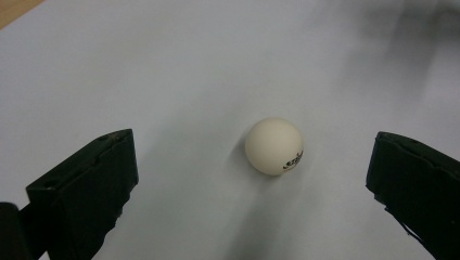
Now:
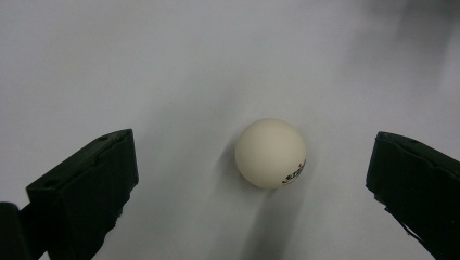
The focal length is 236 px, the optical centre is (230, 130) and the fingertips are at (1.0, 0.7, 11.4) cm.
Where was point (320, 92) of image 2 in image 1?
[318, 99]
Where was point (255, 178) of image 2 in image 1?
[261, 165]
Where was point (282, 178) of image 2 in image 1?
[283, 164]
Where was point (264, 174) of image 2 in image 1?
[268, 162]
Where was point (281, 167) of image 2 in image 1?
[282, 155]
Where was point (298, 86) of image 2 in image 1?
[300, 93]
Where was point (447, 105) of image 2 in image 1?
[430, 113]
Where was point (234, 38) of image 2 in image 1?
[246, 53]
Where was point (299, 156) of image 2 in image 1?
[298, 147]
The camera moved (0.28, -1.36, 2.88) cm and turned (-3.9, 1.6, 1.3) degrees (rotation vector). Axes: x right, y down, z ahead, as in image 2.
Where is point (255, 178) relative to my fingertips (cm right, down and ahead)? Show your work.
Same point in image 1: (261, 165)
Lens distortion: small
Without the rotation = (261, 165) rotated by (3.9, -1.6, -1.3) degrees = (255, 148)
Shift in y = 148 - 178 = -30 px
Pixels from centre = 148 - 130 = 18 px
Depth = (focal length * move down - pixels from centre * move ahead) / shift = (236 * (-1.36) - 18 * 2.88) / (-30) = (-320.96 - 51.84) / (-30) = -372.8 / (-30) = 12.4 cm
Right of the camera = (x - centre x) * depth / focal length = (255 - 230) * 12.4 / 236 = 1.3 cm
Down from the camera = (y - centre y) * depth / focal length = (178 - 130) * 12.4 / 236 = 2.5 cm
Offset = (right, down, depth) - fingertips = (1.3, 2.5, 12.4) - (1.0, 0.7, 11.4) = (0.3, 1.8, 1.0) cm
Would closing now pinch that exact spot? no
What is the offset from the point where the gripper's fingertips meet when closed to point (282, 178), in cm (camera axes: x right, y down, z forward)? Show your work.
Same point in image 1: (283, 164)
Lens distortion: small
Without the rotation = (283, 164) rotated by (3.9, -1.6, -1.3) degrees = (276, 146)
Shift in y = 146 - 178 = -32 px
Pixels from centre = 146 - 130 = 16 px
Depth = (focal length * move down - pixels from centre * move ahead) / shift = (236 * (-1.36) - 16 * 2.88) / (-32) = (-320.96 - 46.08) / (-32) = -367.04 / (-32) = 11.5 cm
Right of the camera = (x - centre x) * depth / focal length = (282 - 230) * 11.5 / 236 = 2.5 cm
Down from the camera = (y - centre y) * depth / focal length = (178 - 130) * 11.5 / 236 = 2.3 cm
Offset = (right, down, depth) - fingertips = (2.5, 2.3, 11.5) - (1.0, 0.7, 11.4) = (1.5, 1.6, 0.1) cm
Would closing now pinch that exact spot? maybe
